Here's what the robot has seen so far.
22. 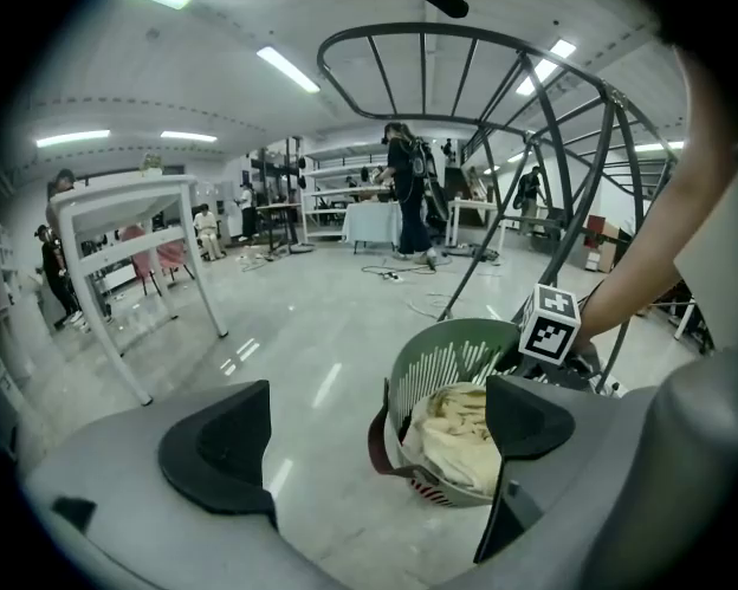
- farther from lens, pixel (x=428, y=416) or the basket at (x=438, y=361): basket at (x=438, y=361)
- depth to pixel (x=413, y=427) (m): 0.28
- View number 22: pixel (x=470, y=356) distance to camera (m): 0.38
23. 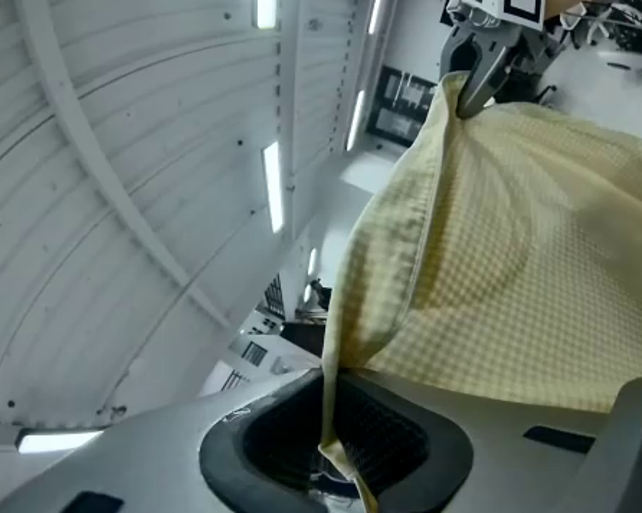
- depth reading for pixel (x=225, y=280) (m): 2.91
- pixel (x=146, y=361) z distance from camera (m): 1.88
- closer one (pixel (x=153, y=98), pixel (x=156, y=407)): pixel (x=153, y=98)
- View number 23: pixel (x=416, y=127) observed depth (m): 4.85
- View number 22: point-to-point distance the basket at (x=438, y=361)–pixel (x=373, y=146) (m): 3.71
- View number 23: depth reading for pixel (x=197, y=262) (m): 2.23
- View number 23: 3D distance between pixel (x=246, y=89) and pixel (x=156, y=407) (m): 4.01
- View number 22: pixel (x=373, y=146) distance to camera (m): 2.72
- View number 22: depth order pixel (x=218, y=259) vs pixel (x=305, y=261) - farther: pixel (x=218, y=259)
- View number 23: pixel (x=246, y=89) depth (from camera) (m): 1.72
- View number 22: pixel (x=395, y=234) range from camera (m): 2.13
